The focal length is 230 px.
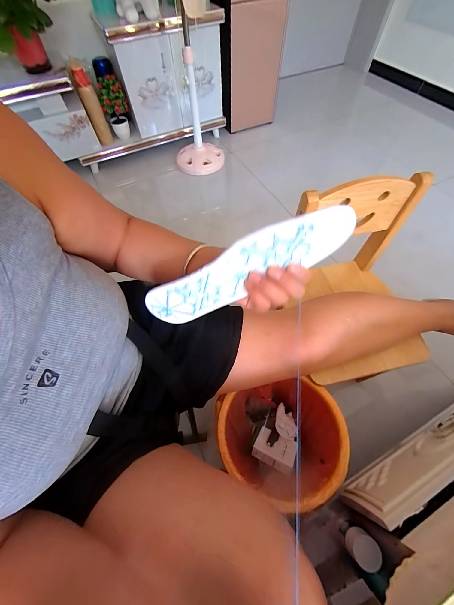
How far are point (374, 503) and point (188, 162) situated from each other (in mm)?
1495

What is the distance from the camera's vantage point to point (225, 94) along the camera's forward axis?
4.196ft

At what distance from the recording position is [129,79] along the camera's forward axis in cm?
126.7

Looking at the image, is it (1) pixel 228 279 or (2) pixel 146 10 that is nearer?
(1) pixel 228 279

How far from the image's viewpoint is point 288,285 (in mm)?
259

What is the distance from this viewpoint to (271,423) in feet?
2.07

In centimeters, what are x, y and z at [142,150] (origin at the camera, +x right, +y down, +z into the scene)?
(-49.6, -89.0, 136.7)

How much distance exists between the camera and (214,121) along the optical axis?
1.39 metres

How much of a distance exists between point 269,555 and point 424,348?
51.9cm

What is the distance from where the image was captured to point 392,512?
0.38 metres

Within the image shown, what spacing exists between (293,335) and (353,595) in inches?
15.22

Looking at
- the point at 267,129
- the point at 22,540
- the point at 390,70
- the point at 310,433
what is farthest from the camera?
the point at 390,70

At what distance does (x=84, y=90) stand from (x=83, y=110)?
3.03 inches

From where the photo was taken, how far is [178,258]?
1.085ft

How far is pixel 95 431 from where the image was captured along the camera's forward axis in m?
0.29

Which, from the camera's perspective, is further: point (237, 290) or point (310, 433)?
point (310, 433)

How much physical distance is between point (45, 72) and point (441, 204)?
72.80 inches

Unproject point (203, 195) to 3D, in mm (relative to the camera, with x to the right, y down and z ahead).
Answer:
(-149, -679, 1478)

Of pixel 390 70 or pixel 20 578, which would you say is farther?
pixel 390 70

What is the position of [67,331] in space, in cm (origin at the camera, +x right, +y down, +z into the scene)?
(-16.2, 3.0, 23.8)

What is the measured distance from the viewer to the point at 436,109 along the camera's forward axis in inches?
61.53

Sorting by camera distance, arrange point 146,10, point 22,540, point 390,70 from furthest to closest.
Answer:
point 390,70
point 146,10
point 22,540

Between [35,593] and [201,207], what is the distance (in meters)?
1.57
